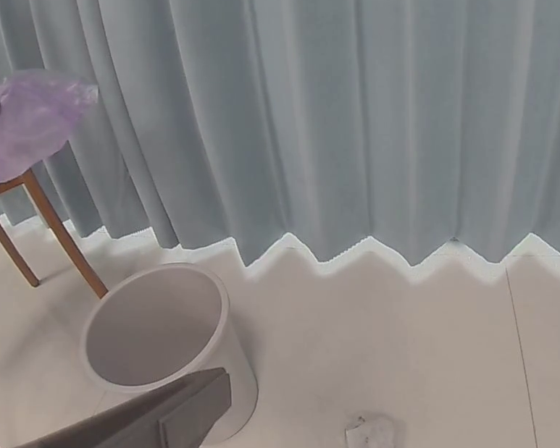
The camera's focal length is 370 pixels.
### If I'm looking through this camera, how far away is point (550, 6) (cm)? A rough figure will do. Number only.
39

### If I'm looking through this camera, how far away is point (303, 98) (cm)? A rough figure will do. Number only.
64

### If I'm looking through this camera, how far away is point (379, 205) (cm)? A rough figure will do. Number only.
81

